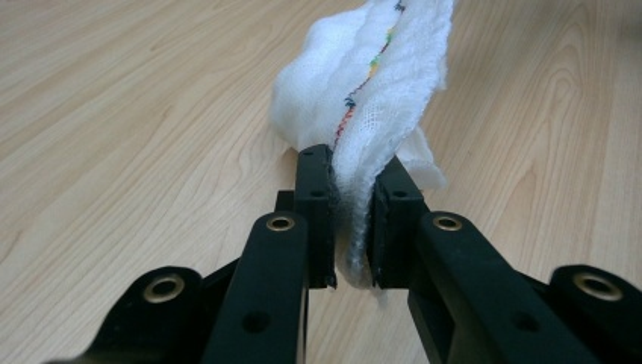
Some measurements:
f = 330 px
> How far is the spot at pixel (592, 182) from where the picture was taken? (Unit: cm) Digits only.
20.3
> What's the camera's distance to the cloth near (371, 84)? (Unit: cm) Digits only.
10.4
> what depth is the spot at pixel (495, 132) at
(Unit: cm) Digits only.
22.4
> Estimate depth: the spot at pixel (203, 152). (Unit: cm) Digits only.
21.0
